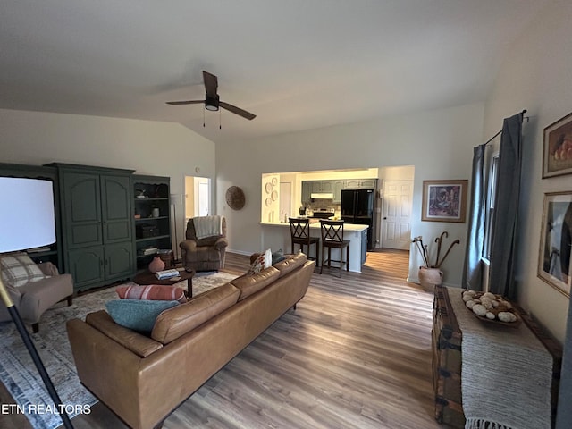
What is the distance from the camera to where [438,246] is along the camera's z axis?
4082 millimetres

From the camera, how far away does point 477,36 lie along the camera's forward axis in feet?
7.70

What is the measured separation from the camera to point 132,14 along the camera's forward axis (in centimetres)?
185

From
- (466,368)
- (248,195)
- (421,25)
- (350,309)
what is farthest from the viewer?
(248,195)

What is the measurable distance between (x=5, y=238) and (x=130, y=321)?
2.90 ft

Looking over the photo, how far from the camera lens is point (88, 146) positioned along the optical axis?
4.16m

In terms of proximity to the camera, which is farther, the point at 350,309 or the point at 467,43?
the point at 350,309

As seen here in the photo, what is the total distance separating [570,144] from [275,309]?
249 centimetres

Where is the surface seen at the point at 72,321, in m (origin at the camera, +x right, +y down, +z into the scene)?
(-1.40, 0.70, 1.60)

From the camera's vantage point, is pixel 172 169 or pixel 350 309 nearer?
pixel 350 309

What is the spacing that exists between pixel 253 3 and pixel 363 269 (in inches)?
181

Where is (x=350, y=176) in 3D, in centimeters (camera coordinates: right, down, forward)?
(194, -114, 731)

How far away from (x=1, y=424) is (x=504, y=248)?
397 centimetres

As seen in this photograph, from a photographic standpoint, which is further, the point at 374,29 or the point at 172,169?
the point at 172,169

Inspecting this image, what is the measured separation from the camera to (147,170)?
5.04 m

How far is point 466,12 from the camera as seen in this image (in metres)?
2.01

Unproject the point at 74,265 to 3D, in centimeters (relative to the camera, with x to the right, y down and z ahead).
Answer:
(-313, 76, 361)

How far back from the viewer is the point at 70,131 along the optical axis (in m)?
3.94

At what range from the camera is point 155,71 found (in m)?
2.76

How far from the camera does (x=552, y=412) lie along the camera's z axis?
139cm

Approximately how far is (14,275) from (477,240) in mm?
5421

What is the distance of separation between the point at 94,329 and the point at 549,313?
297cm

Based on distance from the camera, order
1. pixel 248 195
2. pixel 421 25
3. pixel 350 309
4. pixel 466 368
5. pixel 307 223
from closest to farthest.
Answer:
1. pixel 466 368
2. pixel 421 25
3. pixel 350 309
4. pixel 307 223
5. pixel 248 195
